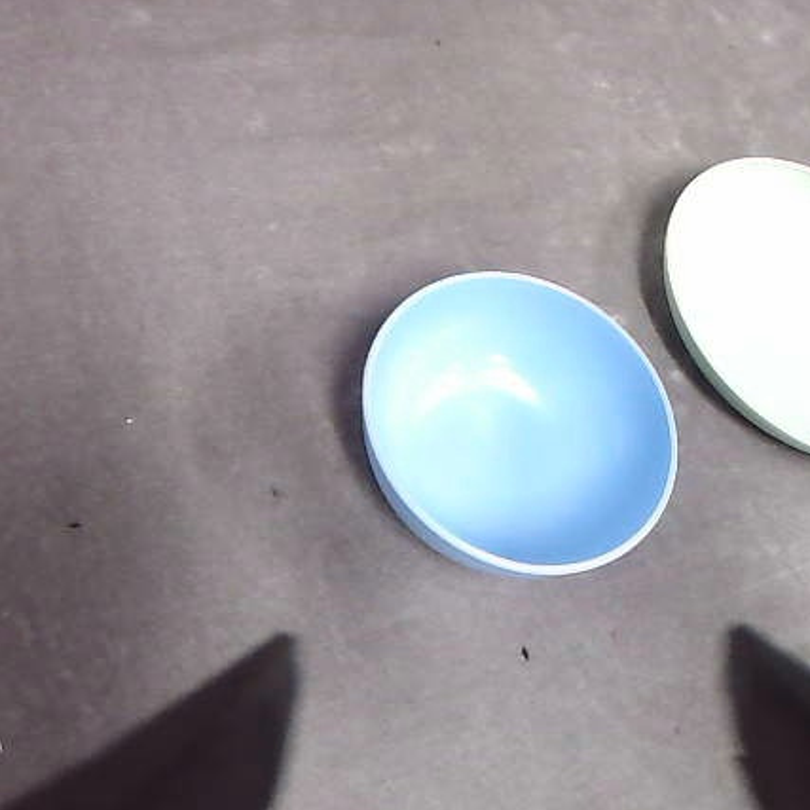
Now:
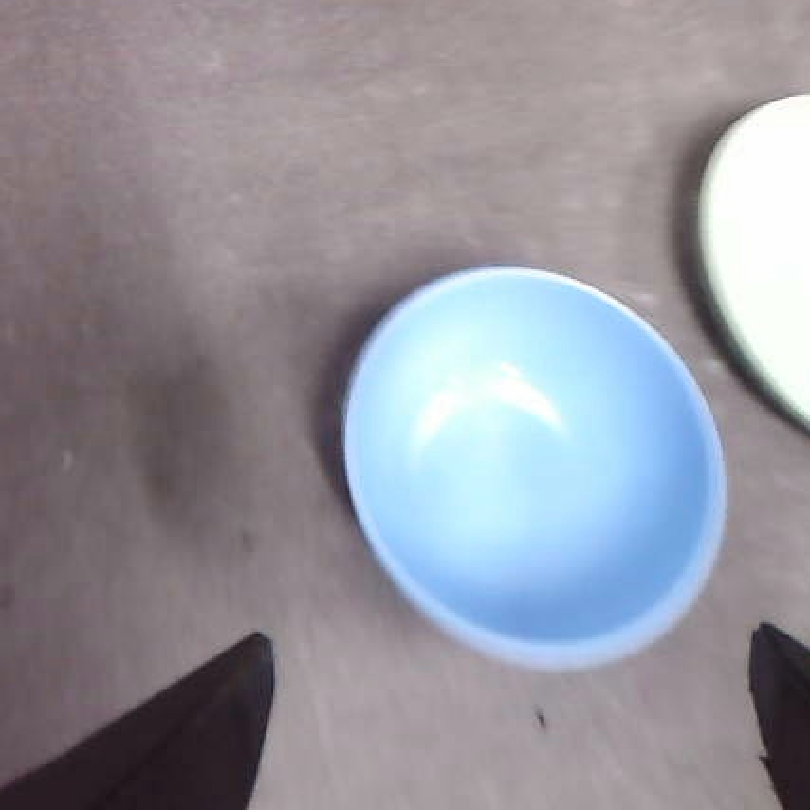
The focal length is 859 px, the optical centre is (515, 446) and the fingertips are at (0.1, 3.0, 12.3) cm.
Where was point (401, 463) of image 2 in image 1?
[409, 426]
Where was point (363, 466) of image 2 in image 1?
[378, 418]
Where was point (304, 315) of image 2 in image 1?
[327, 319]
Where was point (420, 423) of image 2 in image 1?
[425, 398]
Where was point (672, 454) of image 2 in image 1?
[633, 431]
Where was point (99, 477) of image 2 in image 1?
[155, 435]
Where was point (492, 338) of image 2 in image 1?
[484, 330]
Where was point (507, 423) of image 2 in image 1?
[496, 405]
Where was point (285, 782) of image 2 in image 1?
[305, 691]
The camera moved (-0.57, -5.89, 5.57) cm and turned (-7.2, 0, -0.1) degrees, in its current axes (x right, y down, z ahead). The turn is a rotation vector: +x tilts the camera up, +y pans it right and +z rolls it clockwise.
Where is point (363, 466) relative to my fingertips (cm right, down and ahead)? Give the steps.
Same point in image 1: (378, 418)
Lens distortion: small
Corrected for the turn = (378, 418) rotated by (7.2, 0, 0.1) degrees = (376, 309)
Disparity in y = 309 − 466 = -157 px
Pixels from centre = 309 − 446 = -137 px
Depth = (focal length × move down − pixels from centre × move ahead) / disparity = (859 × (-5.89) − (-137) × 5.57) / (-157) = (-5059.51 − (-763.09)) / (-157) = -4296.42 / (-157) = 27.4 cm
Right of the camera = (x − centre x) × depth / focal length = (363 − 515) × 27.4 / 859 = -4.8 cm
Down from the camera = (y − centre y) × depth / focal length = (466 − 446) × 27.4 / 859 = 0.6 cm
From the fingertips = (right, down, depth) − fingertips = (-4.8, 0.6, 27.4) − (0.1, 3.0, 12.3) = (-4.9, -2.4, 15.1) cm
Between the fingers? no
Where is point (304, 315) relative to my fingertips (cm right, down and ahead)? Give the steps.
Same point in image 1: (327, 319)
Lens distortion: small
Corrected for the turn = (327, 319) rotated by (7.2, 0, 0.1) degrees = (322, 206)
Disparity in y = 206 − 315 = -109 px
Pixels from centre = 206 − 446 = -240 px
Depth = (focal length × move down − pixels from centre × move ahead) / disparity = (859 × (-5.89) − (-240) × 5.57) / (-109) = (-5059.51 − (-1336.8)) / (-109) = -3722.71 / (-109) = 34.2 cm
Right of the camera = (x − centre x) × depth / focal length = (304 − 515) × 34.2 / 859 = -8.4 cm
Down from the camera = (y − centre y) × depth / focal length = (315 − 446) × 34.2 / 859 = -5.2 cm
From the fingertips = (right, down, depth) − fingertips = (-8.4, -5.2, 34.2) − (0.1, 3.0, 12.3) = (-8.5, -8.2, 21.9) cm
Between the fingers? no
